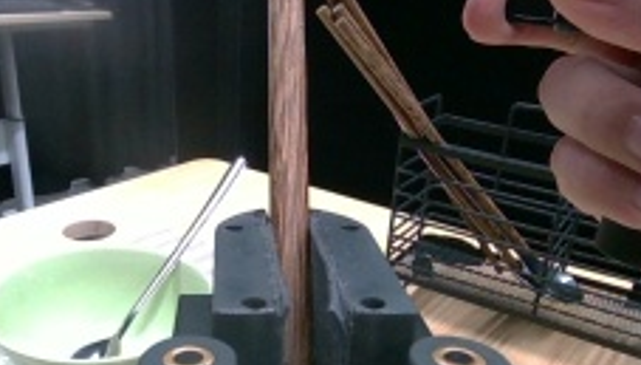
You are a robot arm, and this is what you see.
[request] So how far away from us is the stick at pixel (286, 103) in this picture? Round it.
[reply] approx. 10 centimetres
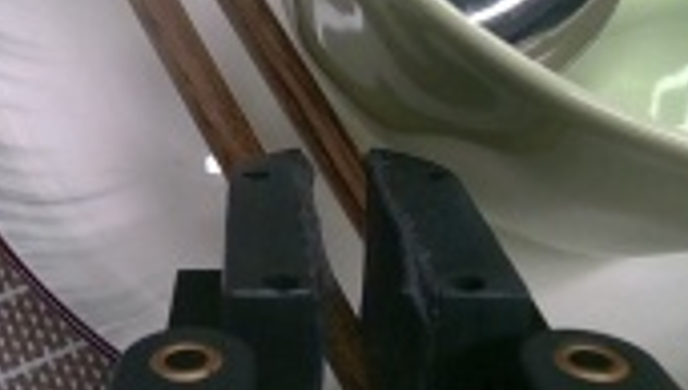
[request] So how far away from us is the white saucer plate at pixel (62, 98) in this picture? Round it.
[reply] approx. 15 centimetres
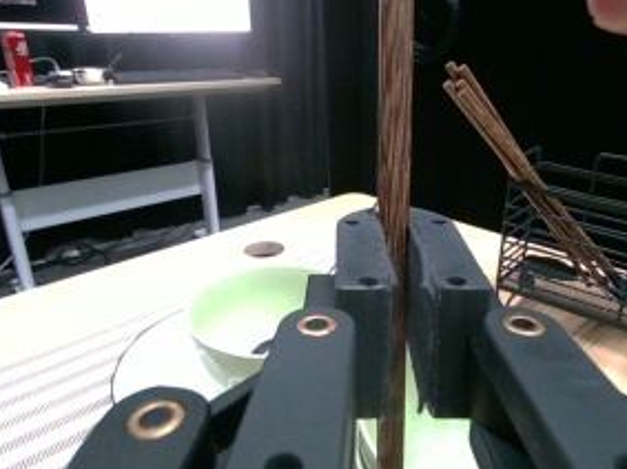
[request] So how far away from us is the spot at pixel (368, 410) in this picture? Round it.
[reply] approx. 8 centimetres
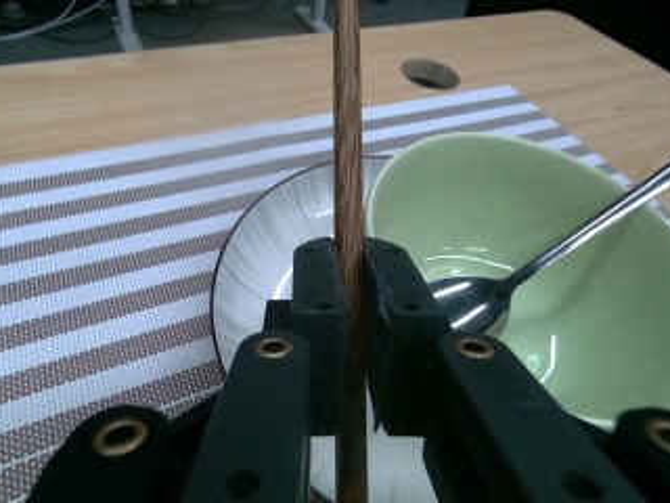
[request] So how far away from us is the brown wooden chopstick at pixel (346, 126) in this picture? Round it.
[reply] approx. 9 centimetres
